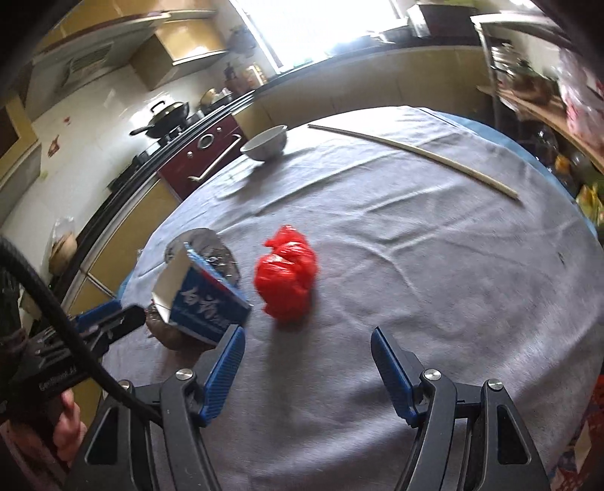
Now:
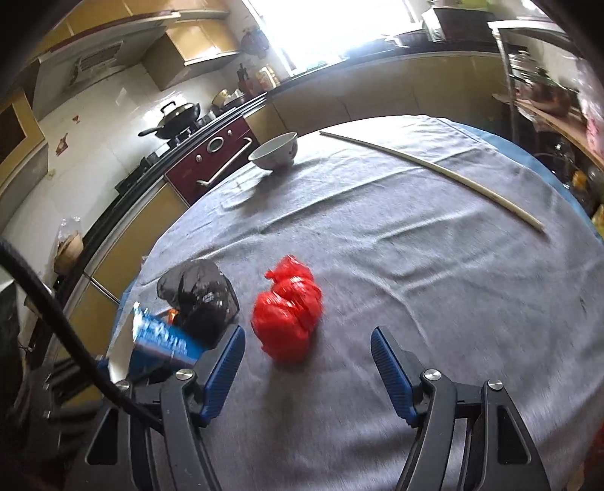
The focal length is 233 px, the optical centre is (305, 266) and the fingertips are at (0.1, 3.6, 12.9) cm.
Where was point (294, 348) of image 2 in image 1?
[294, 305]
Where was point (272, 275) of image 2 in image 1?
[271, 243]
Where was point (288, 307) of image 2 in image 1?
[288, 265]
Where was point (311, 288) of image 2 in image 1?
[307, 251]
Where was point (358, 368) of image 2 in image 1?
[356, 321]
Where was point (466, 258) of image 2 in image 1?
[446, 223]
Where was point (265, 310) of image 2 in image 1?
[266, 269]
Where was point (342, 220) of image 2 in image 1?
[332, 198]
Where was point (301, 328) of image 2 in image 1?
[300, 285]
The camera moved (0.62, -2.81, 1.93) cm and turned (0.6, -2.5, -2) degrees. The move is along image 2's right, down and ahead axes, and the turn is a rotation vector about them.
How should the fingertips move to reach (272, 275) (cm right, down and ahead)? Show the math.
Match in image 1: (271, 243)
Lens distortion: small
Without the rotation = (271, 243) rotated by (-0.6, 2.5, 2) degrees = (282, 245)
Disparity in y = 245 - 275 = -30 px
Pixels from centre = 245 - 266 = -21 px
Depth = (focal length · move down - pixels from centre · move ahead) / disparity = (233 · (-2.81) - (-21) · 1.93) / (-30) = (-654.73 - (-40.53)) / (-30) = -614.2 / (-30) = 20.5 cm
Right of the camera = (x - centre x) · depth / focal length = (272 - 305) · 20.5 / 233 = -2.9 cm
Down from the camera = (y - centre y) · depth / focal length = (275 - 266) · 20.5 / 233 = 0.8 cm
Offset = (right, down, depth) - fingertips = (-2.9, 0.8, 20.5) - (0.1, 3.6, 12.9) = (-3.0, -2.8, 7.6) cm
Between the fingers? no
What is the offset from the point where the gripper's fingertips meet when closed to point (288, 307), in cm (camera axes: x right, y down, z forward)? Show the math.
Match in image 1: (288, 265)
Lens distortion: small
Without the rotation = (288, 265) rotated by (-0.6, 2.5, 2) degrees = (298, 267)
Disparity in y = 267 - 307 = -40 px
Pixels from centre = 267 - 266 = 1 px
Depth = (focal length · move down - pixels from centre · move ahead) / disparity = (233 · (-2.81) - 1 · 1.93) / (-40) = (-654.73 - 1.93) / (-40) = -656.66 / (-40) = 16.4 cm
Right of the camera = (x - centre x) · depth / focal length = (288 - 305) · 16.4 / 233 = -1.2 cm
Down from the camera = (y - centre y) · depth / focal length = (307 - 266) · 16.4 / 233 = 2.9 cm
Offset = (right, down, depth) - fingertips = (-1.2, 2.9, 16.4) - (0.1, 3.6, 12.9) = (-1.3, -0.7, 3.5) cm
Between the fingers? no
